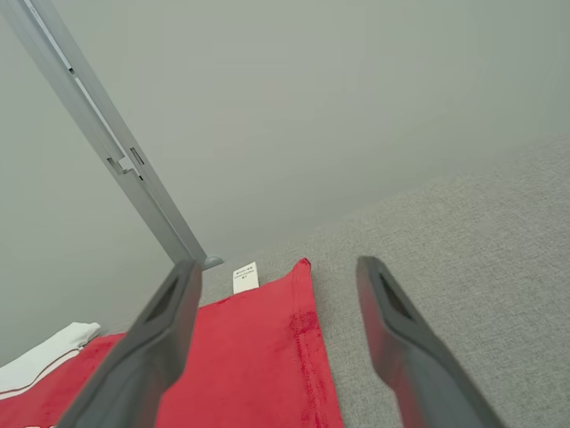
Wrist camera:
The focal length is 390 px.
Can you estimate how far pixel x=213, y=204 is from pixel x=279, y=409? Report lengths in mm. A rough figure will do. The distance is about 558 millimetres.
Can you estimate how far pixel x=377, y=282 is from pixel x=205, y=366? Report lengths in mm. A rough figure will do. The distance is about 255 millimetres.
Can you estimate how far the garment at x=249, y=398 is from pixel x=102, y=91? Report lengths in mm. A rough figure will do. The distance is about 609 millimetres.
